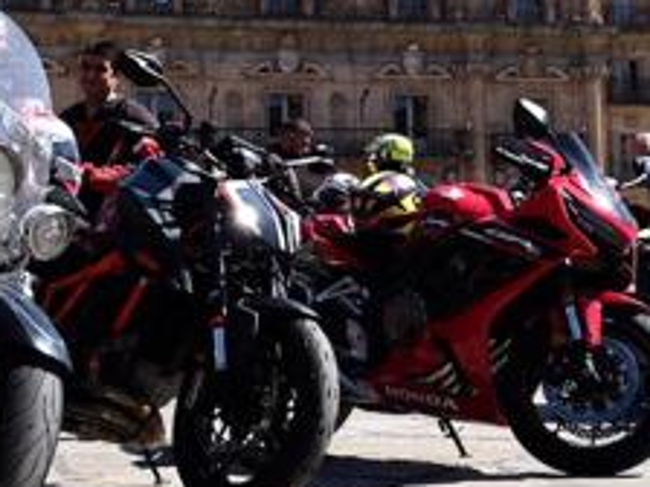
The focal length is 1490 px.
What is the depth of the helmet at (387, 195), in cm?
588.1
